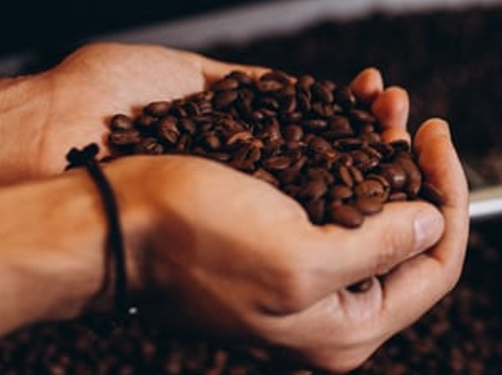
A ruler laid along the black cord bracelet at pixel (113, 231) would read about 0.07 m.
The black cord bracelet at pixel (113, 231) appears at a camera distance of 0.49 m.
